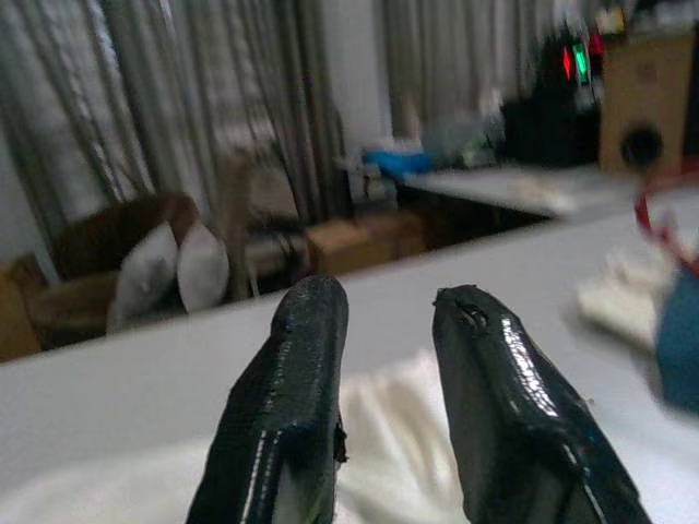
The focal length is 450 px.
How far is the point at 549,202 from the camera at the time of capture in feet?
3.326

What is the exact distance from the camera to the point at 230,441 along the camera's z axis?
0.059 metres

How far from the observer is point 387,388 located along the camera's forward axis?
0.453 meters

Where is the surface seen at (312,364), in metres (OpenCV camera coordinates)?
(-0.006, 0.015, 0.068)

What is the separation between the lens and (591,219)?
869mm

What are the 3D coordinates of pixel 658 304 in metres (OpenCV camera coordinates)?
(0.335, 0.042, 0.485)

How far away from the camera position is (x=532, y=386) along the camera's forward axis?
0.212 feet

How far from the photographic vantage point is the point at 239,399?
64mm

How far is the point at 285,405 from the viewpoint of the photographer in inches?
2.40

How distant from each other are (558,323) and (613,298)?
0.067m

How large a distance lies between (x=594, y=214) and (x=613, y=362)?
538 mm

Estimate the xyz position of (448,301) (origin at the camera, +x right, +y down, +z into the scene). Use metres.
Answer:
(0.019, 0.007, 0.090)

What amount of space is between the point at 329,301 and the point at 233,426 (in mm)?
31

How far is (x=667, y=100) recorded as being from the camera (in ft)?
3.281

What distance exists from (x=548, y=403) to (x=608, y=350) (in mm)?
472

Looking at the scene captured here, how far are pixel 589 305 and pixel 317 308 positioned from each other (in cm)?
50.5

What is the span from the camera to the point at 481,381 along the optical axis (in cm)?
6.9

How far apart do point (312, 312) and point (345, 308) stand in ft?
0.048
